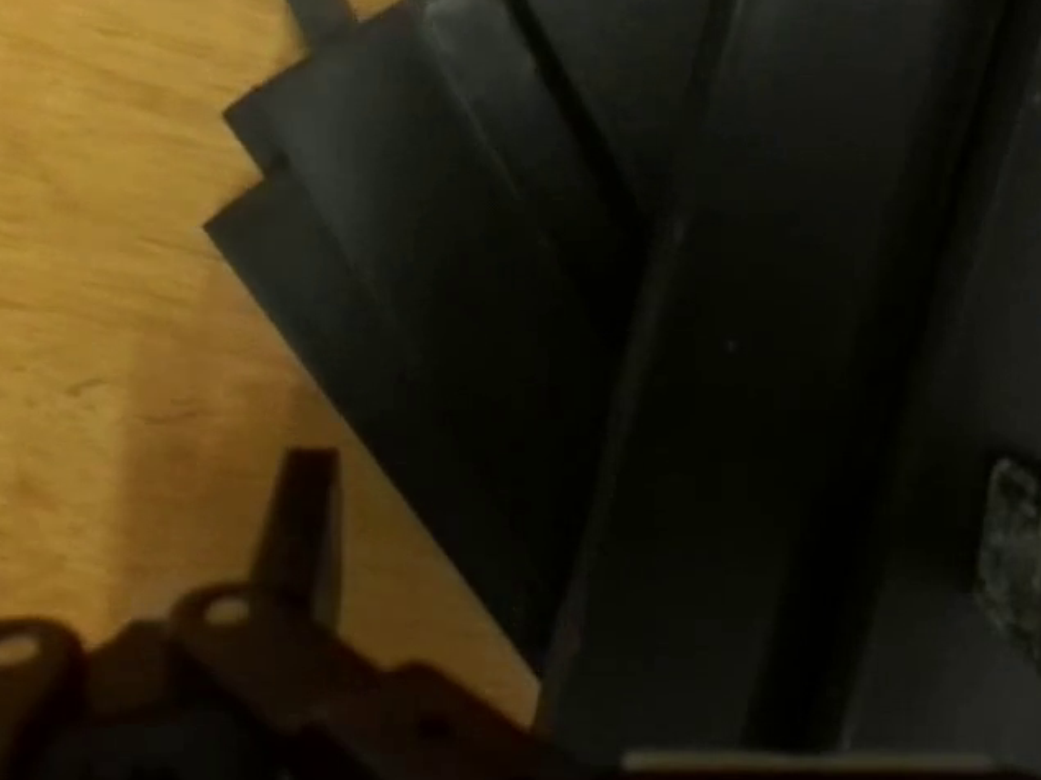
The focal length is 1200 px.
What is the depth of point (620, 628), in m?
0.164
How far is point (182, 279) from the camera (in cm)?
20.0
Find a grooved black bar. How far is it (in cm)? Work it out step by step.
Location: (794, 254)
Edges: (663, 222), (926, 287)
Apparent size = sqrt((926 - 663)^2 + (287 - 222)^2) = 271 px
True size ≈ 3.6 cm
Depth = focal length * true size / apparent size = 1200 * 3.6 / 271 = 15.9 cm
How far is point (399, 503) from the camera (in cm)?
20.7
